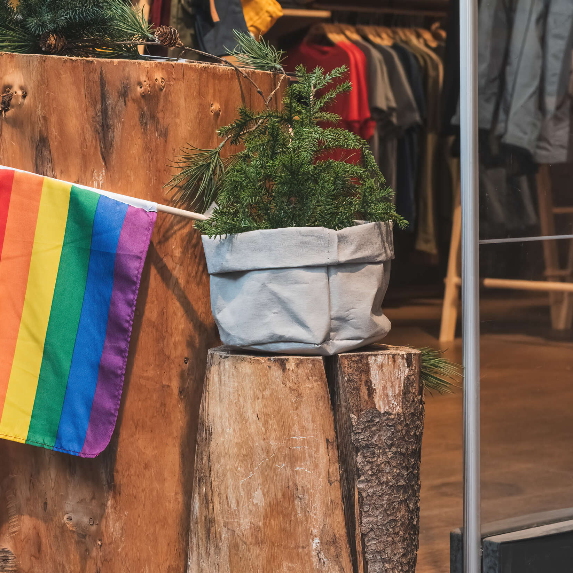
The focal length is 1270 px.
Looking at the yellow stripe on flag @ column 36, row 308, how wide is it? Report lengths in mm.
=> 40 mm
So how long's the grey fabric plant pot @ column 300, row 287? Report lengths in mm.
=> 259 mm
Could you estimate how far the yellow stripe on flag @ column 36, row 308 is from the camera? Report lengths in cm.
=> 204.2 cm
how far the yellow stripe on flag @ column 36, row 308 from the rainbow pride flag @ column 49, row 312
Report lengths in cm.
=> 2.3 cm
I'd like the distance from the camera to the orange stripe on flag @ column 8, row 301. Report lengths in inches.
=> 80.9 in
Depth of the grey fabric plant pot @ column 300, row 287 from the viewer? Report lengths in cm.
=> 183.6 cm
